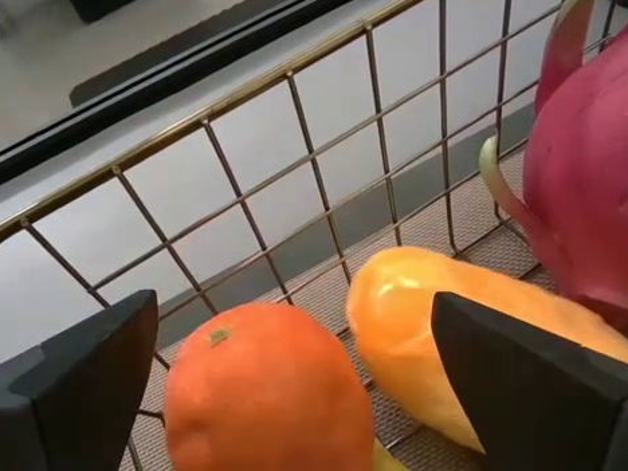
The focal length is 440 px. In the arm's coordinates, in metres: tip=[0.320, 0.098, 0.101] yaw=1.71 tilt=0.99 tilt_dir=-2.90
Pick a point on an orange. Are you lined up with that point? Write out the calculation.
Orange: pixel (267, 389)
Spot straight below the gripper: (305, 347)
Gap right in the image ≈ -0.011 m
Gap up in the image ≈ -0.013 m
Image right, in the arm's axes = (cos(yaw), sin(yaw)) = (cos(1.71), sin(1.71)) = (-0.139, 0.990)
Image up, in the arm's axes = (-sin(yaw), cos(yaw)) = (-0.990, -0.139)
Move = gap right * image right + gap up * image up = -0.011 * (-0.139, 0.990) + (-0.013) * (-0.990, -0.139) = (0.014, -0.009) m
Target = tip + move = (0.320, 0.098) + (0.014, -0.009) = (0.334, 0.089) m
Length of the move = sqrt(0.014^2 + (-0.009)^2) = 0.017 m
Lined up (within 0.02 m)? 0.017 < 0.02, so yes
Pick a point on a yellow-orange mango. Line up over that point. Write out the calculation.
Yellow-orange mango: pixel (403, 324)
Spot straight below the gripper: (305, 347)
Gap right in the image ≈ 0.032 m
Gap up in the image ≈ 0.009 m
Image right, in the arm's axes = (cos(yaw), sin(yaw)) = (cos(1.71), sin(1.71)) = (-0.139, 0.990)
Image up, in the arm's axes = (-sin(yaw), cos(yaw)) = (-0.990, -0.139)
Move = gap right * image right + gap up * image up = 0.032 * (-0.139, 0.990) + 0.009 * (-0.990, -0.139) = (-0.013, 0.030) m
Target = tip + move = (0.320, 0.098) + (-0.013, 0.030) = (0.307, 0.128) m
Length of the move = sqrt((-0.013)^2 + 0.030^2) = 0.033 m
Already lined up (within 0.02 m)? 0.033 >= 0.02, so no
